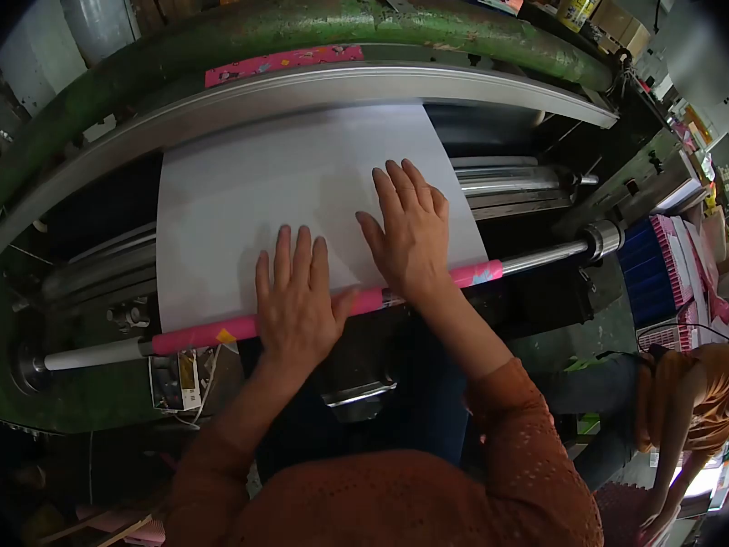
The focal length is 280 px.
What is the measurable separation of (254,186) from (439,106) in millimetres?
418

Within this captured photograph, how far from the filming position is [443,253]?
11.40 inches

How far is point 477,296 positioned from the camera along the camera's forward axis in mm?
861

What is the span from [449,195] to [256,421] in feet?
1.32

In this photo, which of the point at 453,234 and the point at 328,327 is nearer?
the point at 328,327

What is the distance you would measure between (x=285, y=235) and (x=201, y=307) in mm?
145

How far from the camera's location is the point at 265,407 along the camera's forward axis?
0.907 feet

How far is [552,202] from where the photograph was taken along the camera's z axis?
0.44m

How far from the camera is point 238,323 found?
0.31 meters

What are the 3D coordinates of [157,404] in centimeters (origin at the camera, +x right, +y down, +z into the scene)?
(-69.1, 43.2, 66.4)

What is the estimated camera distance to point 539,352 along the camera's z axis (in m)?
1.18

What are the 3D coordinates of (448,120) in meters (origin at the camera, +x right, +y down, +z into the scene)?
(0.179, -0.325, 0.511)

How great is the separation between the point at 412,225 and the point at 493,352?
168 mm

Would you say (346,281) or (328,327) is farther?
(346,281)

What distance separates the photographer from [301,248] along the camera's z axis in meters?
0.30

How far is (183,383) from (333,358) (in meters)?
0.52

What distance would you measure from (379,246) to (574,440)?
1199 millimetres

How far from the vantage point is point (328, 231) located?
356mm

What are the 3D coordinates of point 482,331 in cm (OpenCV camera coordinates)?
(13.2, 6.4, 28.8)

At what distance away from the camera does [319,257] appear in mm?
297
